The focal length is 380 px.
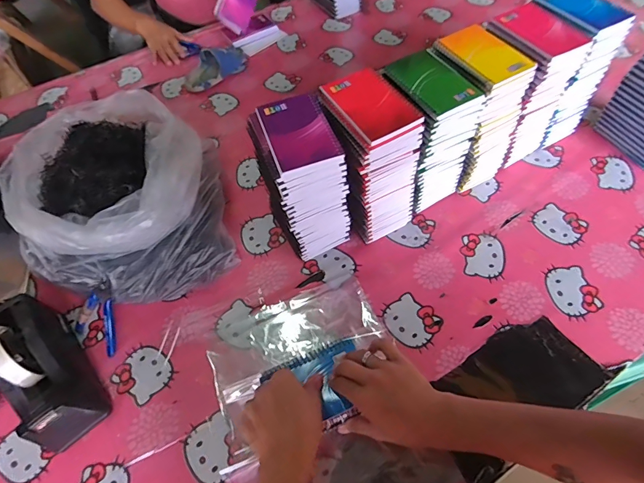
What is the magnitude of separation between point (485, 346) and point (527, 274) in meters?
0.15

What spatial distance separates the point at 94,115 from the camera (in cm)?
73.3

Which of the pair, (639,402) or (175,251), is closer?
(175,251)

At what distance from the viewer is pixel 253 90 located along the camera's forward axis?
943 millimetres

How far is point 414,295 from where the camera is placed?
0.61 meters

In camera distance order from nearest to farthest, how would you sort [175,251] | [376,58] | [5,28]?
[175,251] → [376,58] → [5,28]

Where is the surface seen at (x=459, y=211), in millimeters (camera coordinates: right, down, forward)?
(257, -57, 691)

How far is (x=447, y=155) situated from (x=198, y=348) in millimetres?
485

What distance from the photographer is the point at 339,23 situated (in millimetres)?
1055

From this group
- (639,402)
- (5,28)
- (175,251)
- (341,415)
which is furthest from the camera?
(5,28)

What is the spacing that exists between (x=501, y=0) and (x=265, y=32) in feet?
2.33

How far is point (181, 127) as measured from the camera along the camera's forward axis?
2.255 feet

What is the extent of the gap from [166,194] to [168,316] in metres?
0.21

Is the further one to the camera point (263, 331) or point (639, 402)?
point (639, 402)

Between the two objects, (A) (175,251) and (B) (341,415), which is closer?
(B) (341,415)

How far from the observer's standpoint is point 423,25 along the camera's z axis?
1030 millimetres

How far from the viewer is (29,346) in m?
0.55

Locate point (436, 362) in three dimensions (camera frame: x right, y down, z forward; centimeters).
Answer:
(16.8, 17.6, 55.5)

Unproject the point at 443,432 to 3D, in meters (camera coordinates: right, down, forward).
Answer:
(0.131, 0.204, 0.409)

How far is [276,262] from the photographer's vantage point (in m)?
0.68

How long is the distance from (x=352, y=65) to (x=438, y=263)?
0.60 meters

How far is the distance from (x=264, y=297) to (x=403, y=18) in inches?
35.60

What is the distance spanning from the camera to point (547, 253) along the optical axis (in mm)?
629
